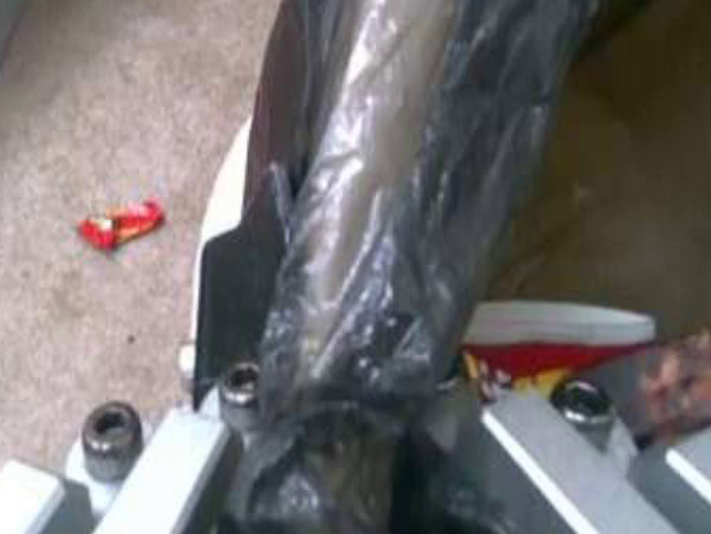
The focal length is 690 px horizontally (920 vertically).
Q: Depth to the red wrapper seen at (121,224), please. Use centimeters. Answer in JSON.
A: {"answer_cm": 65.2}
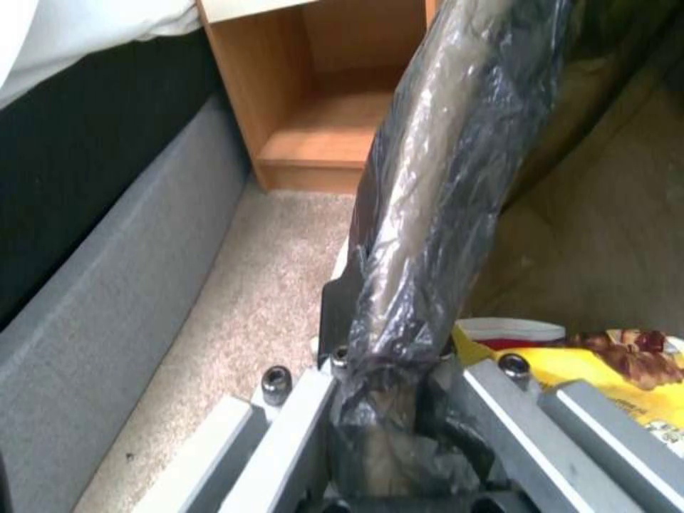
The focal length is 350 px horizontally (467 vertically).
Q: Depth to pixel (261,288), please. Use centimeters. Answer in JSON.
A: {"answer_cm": 66.6}
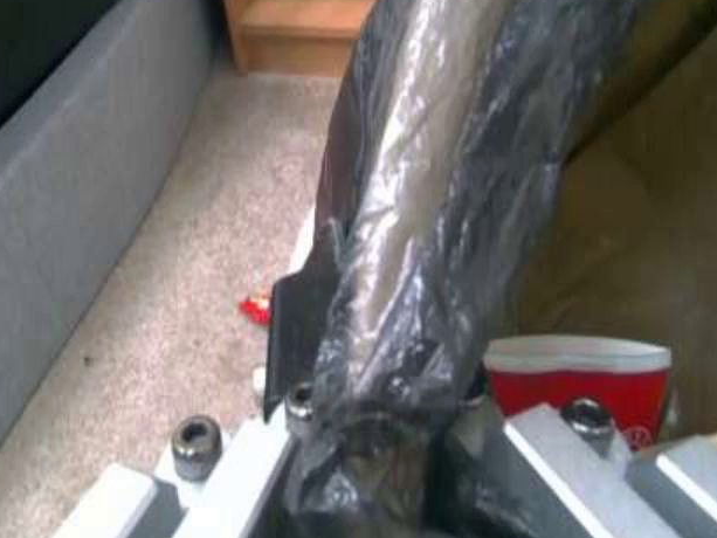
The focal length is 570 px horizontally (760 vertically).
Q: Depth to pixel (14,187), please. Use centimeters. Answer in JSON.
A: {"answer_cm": 55.8}
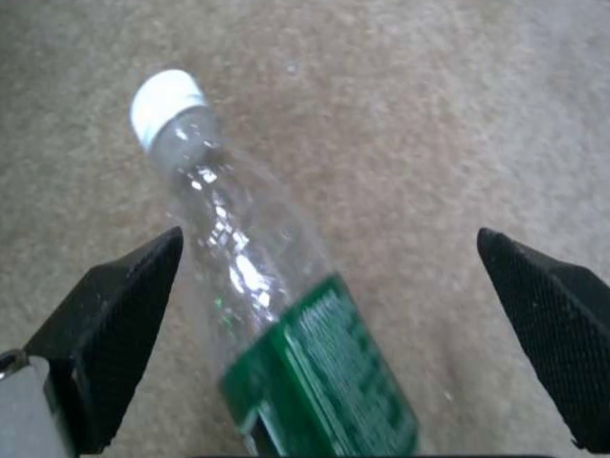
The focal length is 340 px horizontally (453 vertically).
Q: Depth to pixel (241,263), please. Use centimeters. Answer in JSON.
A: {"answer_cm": 12.5}
